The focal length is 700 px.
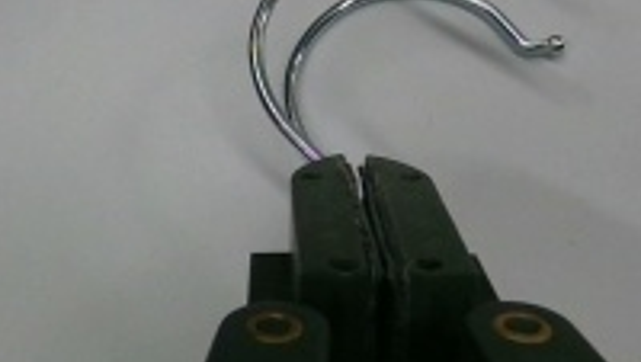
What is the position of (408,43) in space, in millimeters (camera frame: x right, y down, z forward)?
(17, -27, 135)

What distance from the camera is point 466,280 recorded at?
2.96 inches

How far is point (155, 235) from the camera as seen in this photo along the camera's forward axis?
12.6 cm

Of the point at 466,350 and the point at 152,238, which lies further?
the point at 152,238

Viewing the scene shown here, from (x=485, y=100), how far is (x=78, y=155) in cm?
7.8

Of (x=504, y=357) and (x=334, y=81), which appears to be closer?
(x=504, y=357)

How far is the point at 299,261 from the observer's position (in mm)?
78

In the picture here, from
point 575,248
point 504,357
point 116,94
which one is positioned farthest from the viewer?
point 116,94

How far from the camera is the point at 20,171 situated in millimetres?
134

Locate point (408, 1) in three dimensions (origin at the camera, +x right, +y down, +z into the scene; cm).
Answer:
(1.7, -3.6, 13.9)

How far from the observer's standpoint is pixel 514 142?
0.411 ft

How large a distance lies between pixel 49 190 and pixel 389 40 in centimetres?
7.2

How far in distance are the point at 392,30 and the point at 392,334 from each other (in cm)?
7.5

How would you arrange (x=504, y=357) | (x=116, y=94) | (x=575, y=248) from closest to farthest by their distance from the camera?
(x=504, y=357)
(x=575, y=248)
(x=116, y=94)

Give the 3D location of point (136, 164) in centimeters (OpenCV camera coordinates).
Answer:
(-3.5, -0.3, 13.1)

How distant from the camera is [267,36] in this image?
0.456ft

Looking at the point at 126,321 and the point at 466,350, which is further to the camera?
the point at 126,321

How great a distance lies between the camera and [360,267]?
0.077m

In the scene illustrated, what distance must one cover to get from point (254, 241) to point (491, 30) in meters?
0.060

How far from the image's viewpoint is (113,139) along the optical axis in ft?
0.440

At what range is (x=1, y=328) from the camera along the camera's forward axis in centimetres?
12.2

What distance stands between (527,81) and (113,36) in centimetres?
8.3

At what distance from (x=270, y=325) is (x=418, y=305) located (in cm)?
1.6
